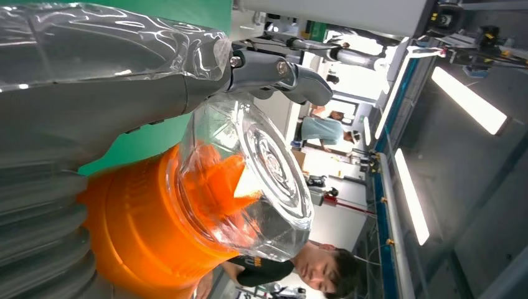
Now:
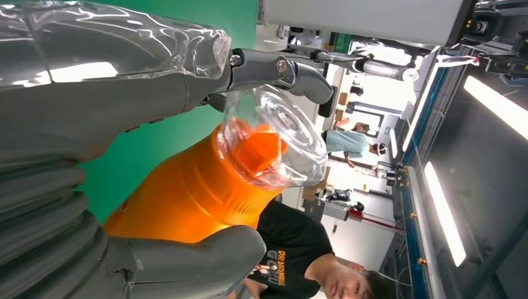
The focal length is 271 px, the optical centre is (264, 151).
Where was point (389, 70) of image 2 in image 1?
[362, 59]
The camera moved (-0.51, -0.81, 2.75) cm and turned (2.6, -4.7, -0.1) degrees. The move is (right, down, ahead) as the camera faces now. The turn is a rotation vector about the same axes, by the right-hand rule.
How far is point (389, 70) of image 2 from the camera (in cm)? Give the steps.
Same point in image 1: (362, 59)
Lens distortion: small
Without the rotation = (362, 59) rotated by (-2.6, 4.7, 0.1) degrees = (386, 70)
Parallax in x = 386 - 389 = -3 px, too small to triangulate
Estimated depth ≈ 151.8 cm
